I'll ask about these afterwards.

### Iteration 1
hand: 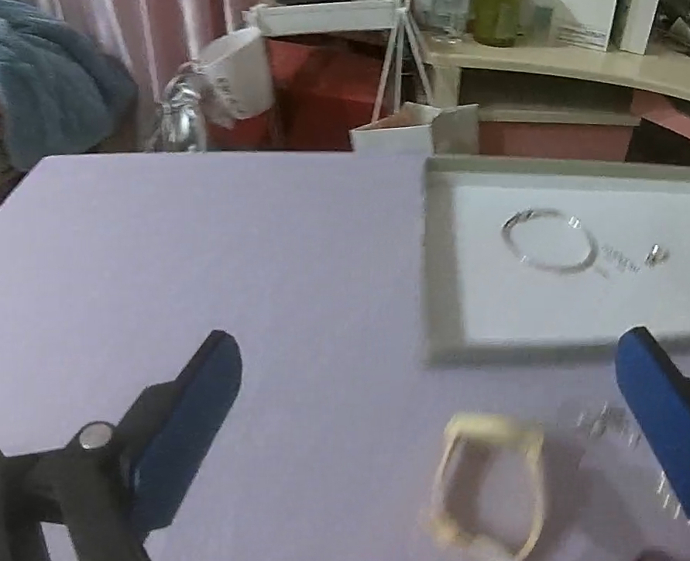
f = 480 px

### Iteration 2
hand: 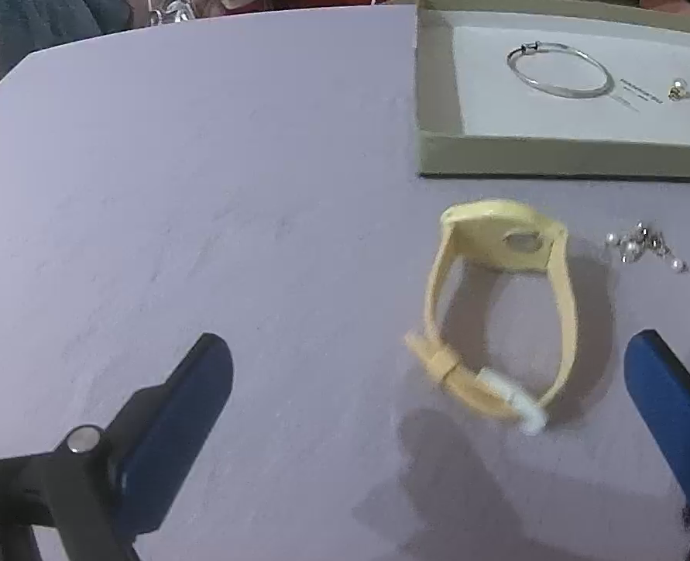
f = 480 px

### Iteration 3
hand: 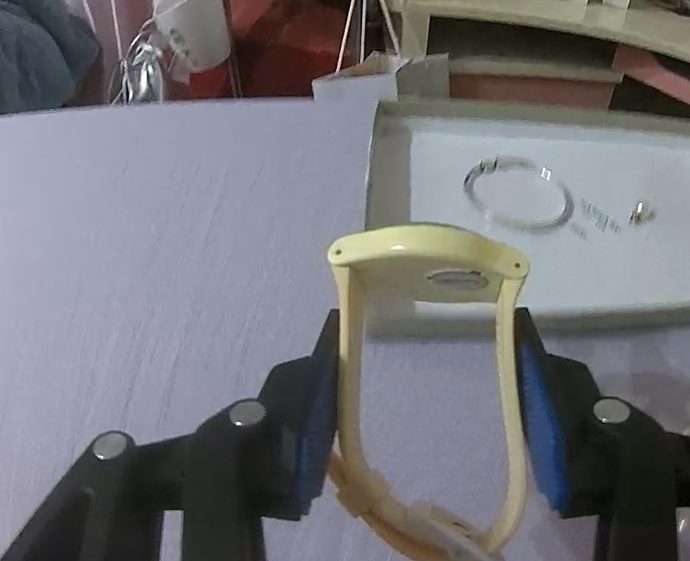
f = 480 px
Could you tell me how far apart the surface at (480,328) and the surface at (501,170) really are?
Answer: ~144 millimetres
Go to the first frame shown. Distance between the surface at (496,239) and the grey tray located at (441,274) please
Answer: ~58 millimetres
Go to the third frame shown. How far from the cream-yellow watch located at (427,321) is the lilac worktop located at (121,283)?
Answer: ~185 millimetres
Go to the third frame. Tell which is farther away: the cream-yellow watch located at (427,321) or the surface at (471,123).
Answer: the surface at (471,123)
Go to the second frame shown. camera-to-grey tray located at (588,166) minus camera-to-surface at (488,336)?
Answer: ~32 millimetres
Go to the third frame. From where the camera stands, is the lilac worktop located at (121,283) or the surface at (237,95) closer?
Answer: the lilac worktop located at (121,283)
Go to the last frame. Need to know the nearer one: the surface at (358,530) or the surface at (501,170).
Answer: the surface at (358,530)
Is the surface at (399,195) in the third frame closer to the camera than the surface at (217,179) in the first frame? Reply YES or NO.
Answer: YES
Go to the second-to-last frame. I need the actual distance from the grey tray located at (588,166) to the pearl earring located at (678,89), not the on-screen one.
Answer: ~138 millimetres
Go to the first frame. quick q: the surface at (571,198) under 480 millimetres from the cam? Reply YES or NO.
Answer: YES
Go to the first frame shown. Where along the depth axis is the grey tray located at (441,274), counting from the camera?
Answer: ~326 millimetres
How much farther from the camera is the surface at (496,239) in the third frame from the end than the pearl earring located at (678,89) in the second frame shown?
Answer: 99 millimetres
